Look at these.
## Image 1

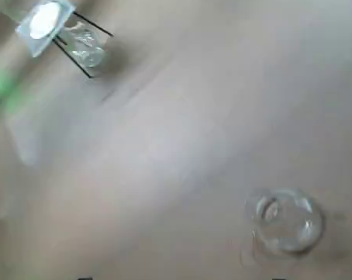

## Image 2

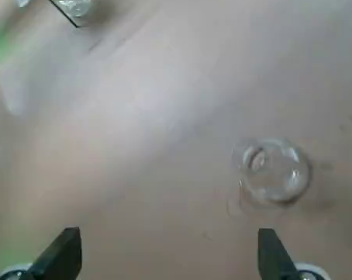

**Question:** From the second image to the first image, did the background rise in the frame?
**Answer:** no

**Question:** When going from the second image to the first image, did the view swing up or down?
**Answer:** up

